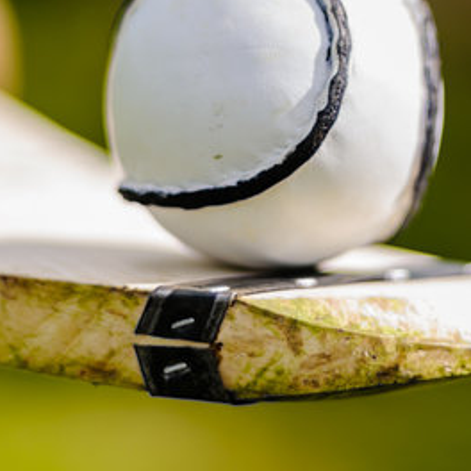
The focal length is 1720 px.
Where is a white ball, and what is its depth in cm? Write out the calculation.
Position in the image: (275, 102)
Edge pixels: (115, 52), (436, 148)
Span in pixels = sqrt((436 - 115)**2 + (148 - 52)**2) = 335 px
Real span ~ 6.9 cm
Depth = focal length * real span / span in pixels = 1720 * 6.9 / 335 = 35.4 cm
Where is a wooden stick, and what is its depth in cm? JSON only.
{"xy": [104, 256], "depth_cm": 39.1}
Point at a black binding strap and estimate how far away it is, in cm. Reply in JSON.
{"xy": [209, 314], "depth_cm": 33.0}
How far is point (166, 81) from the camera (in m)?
0.352
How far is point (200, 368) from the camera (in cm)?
33.1
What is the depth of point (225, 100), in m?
0.346
